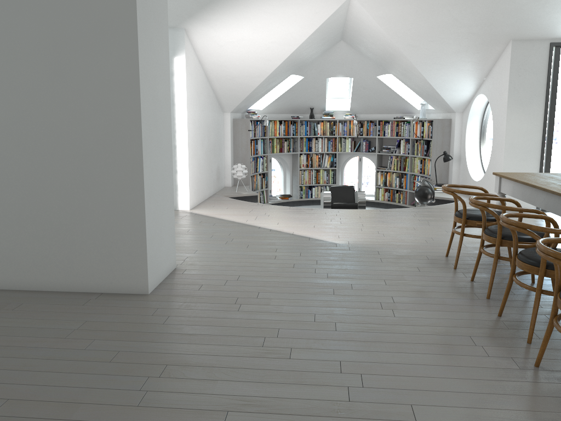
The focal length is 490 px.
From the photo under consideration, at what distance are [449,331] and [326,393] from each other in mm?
1109

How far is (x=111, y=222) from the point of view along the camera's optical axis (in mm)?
3682

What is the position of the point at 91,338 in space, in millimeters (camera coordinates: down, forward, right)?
(877, 2987, -1164)

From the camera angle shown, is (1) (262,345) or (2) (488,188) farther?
(2) (488,188)

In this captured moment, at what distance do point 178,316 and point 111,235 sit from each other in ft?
2.85

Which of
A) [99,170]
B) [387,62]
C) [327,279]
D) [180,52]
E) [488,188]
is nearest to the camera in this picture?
[99,170]

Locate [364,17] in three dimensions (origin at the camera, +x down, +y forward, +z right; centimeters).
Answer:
(-246, 670, 116)

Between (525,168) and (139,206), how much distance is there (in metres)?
5.78

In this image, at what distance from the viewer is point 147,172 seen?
367 centimetres

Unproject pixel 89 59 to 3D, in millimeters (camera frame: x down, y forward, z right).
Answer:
(-985, 3507, -1383)

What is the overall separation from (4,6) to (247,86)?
17.1 ft

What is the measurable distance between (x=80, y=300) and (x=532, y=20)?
6.36 m

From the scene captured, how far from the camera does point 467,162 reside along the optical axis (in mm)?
8898

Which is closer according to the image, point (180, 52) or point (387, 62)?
point (180, 52)

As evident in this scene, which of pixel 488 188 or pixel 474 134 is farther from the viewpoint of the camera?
pixel 474 134

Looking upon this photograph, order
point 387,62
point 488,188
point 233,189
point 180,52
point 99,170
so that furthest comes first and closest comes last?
1. point 233,189
2. point 387,62
3. point 488,188
4. point 180,52
5. point 99,170

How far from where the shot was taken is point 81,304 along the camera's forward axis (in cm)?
354

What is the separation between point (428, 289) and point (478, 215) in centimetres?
93

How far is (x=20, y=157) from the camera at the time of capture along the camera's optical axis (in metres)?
3.67

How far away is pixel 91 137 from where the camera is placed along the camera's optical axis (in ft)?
11.8

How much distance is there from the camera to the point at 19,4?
3.49 m

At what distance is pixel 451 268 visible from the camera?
442cm

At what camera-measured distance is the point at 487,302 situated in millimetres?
3590
